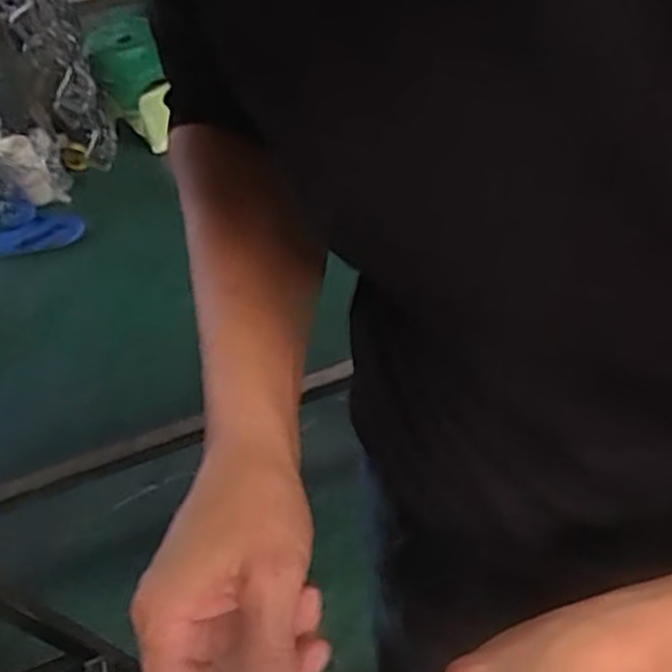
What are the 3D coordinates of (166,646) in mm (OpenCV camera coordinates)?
(-59, 109, 257)

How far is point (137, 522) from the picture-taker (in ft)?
4.683

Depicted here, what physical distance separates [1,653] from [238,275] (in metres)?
1.215

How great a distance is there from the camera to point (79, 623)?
1.276 metres

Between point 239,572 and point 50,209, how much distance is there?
2.020m

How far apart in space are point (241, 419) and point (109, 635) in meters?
1.145

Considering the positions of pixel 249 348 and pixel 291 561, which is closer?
pixel 291 561

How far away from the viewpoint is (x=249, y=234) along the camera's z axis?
357mm

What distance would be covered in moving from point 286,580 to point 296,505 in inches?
1.21

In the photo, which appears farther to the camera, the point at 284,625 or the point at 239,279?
the point at 239,279

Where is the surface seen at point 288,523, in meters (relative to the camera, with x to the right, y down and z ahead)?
(-0.018, 0.071, 0.276)

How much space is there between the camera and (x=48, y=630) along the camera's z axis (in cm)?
124.8

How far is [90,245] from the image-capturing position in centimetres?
207.2

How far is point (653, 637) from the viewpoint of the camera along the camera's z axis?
24.0 centimetres

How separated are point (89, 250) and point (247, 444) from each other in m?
1.883

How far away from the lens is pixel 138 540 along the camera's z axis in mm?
1415

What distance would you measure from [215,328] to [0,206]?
6.532 feet

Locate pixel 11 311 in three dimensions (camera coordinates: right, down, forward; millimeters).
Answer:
(-771, -48, 1931)

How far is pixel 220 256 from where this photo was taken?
13.69 inches

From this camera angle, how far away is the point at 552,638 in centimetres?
24.4

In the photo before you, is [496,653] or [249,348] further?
[249,348]
